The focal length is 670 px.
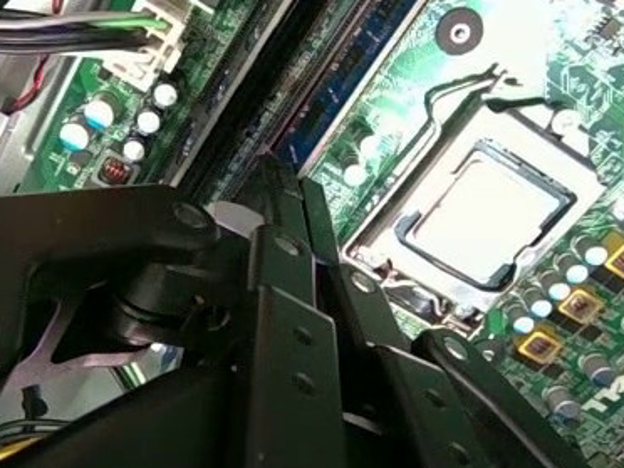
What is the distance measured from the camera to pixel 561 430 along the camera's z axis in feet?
0.805

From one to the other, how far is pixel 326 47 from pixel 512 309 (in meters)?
0.101

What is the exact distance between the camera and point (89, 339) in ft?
0.358

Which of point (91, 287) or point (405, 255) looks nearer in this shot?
point (91, 287)

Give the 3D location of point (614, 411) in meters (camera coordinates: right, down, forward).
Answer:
(0.104, 0.062, 0.242)

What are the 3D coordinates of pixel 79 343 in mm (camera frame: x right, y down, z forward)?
(-39, 18, 108)

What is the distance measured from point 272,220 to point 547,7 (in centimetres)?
9.2

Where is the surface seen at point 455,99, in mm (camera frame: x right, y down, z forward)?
(38, -36, 184)

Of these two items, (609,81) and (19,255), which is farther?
(609,81)

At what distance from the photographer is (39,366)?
0.100 m

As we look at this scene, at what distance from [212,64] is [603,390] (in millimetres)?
171

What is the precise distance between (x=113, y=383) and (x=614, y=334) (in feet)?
0.564

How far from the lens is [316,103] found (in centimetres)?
18.0

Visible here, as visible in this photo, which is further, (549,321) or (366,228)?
(549,321)

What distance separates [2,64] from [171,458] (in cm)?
15.5

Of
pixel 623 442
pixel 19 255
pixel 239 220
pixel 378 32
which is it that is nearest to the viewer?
pixel 19 255

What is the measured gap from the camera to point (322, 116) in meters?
0.182

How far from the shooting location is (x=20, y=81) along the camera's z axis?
0.612 feet

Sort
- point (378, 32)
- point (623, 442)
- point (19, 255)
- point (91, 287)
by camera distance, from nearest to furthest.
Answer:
point (19, 255) < point (91, 287) < point (378, 32) < point (623, 442)

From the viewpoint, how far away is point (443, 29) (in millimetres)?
175

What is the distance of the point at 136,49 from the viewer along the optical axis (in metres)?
0.145

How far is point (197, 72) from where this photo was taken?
0.170 metres
